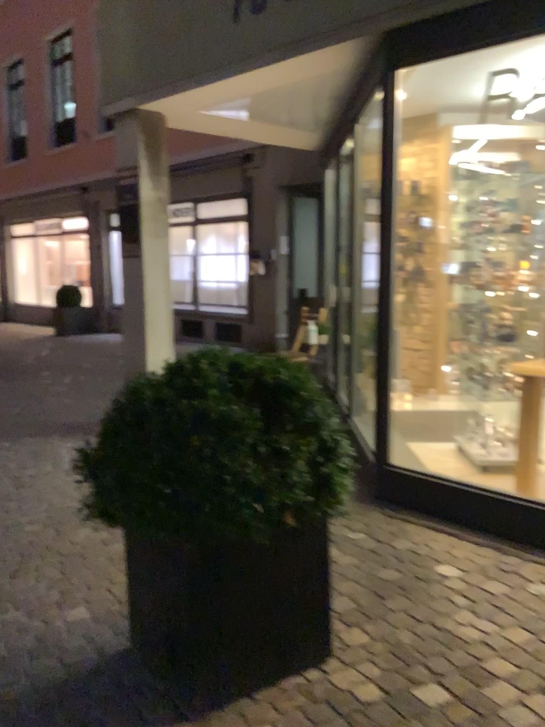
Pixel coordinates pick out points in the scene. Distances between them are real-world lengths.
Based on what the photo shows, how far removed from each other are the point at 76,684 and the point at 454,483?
6.45ft

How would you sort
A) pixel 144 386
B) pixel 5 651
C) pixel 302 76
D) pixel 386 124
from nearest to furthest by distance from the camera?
1. pixel 144 386
2. pixel 5 651
3. pixel 386 124
4. pixel 302 76

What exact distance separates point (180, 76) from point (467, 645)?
151 inches

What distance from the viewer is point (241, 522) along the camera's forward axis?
1834mm

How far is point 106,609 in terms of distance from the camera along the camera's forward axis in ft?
8.59

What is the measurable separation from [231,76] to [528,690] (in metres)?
3.60

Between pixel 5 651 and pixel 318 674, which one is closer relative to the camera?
pixel 318 674

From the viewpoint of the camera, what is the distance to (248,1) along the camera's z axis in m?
3.95

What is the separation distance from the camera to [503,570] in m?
2.84

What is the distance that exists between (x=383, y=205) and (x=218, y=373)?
6.13 feet

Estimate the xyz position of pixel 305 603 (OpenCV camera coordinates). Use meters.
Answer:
(0.11, 0.75, 2.18)

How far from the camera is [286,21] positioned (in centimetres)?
380

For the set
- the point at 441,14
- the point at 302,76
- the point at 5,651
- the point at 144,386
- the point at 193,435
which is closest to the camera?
the point at 193,435

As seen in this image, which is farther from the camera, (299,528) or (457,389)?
(457,389)

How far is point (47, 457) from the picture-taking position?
483 centimetres

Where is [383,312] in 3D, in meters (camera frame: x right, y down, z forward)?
(0.57, -0.26, 3.57)

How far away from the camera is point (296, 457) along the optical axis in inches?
76.2

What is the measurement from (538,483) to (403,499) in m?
0.73

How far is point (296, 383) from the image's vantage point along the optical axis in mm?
2106

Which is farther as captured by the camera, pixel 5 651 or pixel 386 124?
pixel 386 124

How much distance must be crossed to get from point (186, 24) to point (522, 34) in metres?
2.31

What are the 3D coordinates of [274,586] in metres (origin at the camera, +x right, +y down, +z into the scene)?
(0.00, 0.67, 2.09)

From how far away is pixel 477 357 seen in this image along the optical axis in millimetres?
4284
